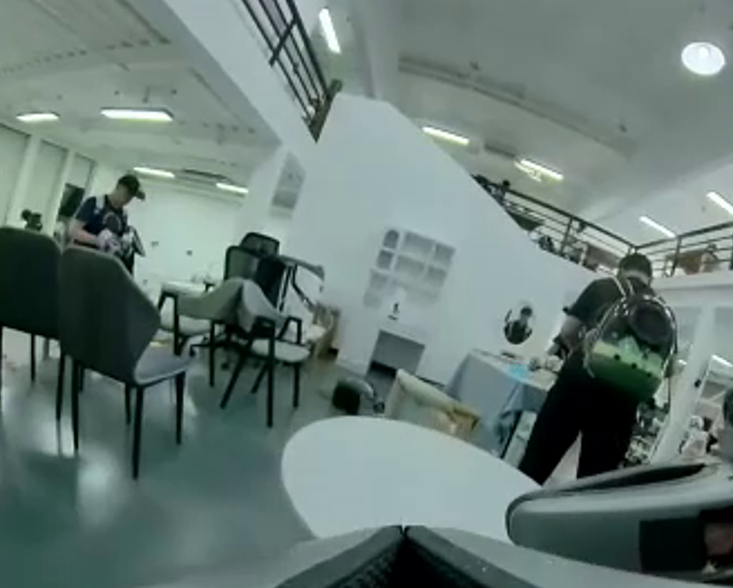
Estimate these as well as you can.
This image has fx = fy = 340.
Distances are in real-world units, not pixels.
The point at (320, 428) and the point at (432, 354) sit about 409 cm from each other.
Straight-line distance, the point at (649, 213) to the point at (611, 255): 298 cm.
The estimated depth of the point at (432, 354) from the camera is 450 cm.
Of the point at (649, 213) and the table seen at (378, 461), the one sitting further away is the point at (649, 213).
